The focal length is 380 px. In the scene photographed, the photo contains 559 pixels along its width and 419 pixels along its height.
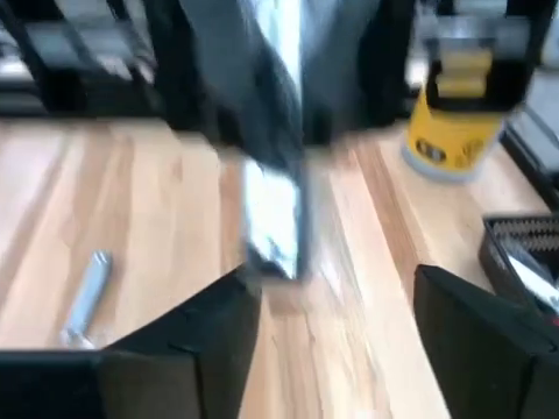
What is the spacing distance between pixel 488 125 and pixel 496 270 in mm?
162

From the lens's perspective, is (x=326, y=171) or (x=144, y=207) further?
(x=326, y=171)

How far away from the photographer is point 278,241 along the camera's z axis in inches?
3.37

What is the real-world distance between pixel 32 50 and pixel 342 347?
0.289m

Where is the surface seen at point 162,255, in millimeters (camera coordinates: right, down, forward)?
(-112, 44, 374)

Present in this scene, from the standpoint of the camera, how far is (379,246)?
39.6cm

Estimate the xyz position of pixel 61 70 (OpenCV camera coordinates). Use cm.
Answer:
(-7.9, -5.1, 14.2)

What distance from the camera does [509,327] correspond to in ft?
0.213

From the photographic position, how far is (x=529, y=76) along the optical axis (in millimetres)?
130

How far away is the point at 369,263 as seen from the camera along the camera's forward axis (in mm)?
380

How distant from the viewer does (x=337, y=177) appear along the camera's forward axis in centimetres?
46.5

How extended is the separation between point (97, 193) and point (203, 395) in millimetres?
407

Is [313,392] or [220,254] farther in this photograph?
[220,254]

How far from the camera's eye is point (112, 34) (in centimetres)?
13.4

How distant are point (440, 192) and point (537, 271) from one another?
0.138 metres

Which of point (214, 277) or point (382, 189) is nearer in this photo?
point (214, 277)

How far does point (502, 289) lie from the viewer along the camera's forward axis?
34.7 cm
